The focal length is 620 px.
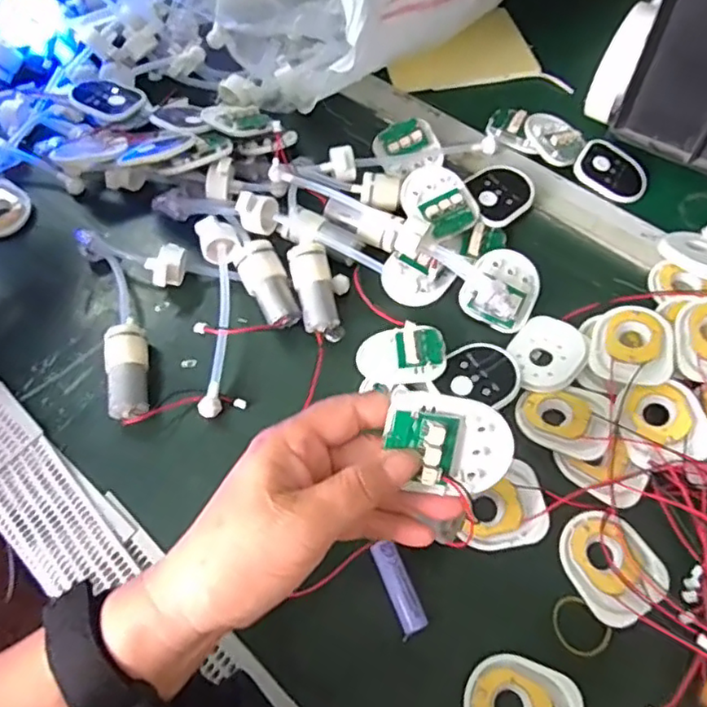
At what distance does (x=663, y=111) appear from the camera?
1.507 feet

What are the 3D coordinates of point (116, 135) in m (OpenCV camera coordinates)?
(-0.195, -0.180, 0.497)

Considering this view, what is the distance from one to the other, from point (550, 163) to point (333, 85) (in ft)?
0.62

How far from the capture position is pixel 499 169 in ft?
1.56

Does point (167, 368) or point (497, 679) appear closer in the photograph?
point (497, 679)

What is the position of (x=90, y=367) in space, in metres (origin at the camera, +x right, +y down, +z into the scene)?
(-0.181, 0.009, 0.427)

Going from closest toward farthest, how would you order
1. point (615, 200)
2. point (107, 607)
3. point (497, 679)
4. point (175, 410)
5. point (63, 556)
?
point (107, 607) < point (497, 679) < point (63, 556) < point (175, 410) < point (615, 200)

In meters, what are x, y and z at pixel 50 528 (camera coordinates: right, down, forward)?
(-0.183, 0.105, 0.383)

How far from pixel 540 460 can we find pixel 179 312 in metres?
0.27

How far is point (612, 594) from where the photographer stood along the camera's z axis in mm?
353

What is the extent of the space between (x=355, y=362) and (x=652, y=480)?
0.20m

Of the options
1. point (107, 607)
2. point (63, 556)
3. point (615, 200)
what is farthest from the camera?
point (615, 200)

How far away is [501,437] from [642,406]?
0.519ft

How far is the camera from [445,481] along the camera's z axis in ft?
0.95

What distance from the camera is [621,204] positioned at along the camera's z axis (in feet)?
1.55

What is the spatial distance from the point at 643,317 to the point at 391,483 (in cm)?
23.4

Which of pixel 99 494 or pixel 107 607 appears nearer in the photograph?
pixel 107 607

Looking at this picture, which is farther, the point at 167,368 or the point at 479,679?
the point at 167,368

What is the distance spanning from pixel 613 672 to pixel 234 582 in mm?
249

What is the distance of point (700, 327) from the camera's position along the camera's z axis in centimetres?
39.9

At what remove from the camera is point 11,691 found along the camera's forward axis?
25.7cm

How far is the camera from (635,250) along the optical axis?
446 millimetres

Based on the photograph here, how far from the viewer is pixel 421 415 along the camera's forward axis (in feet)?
0.90
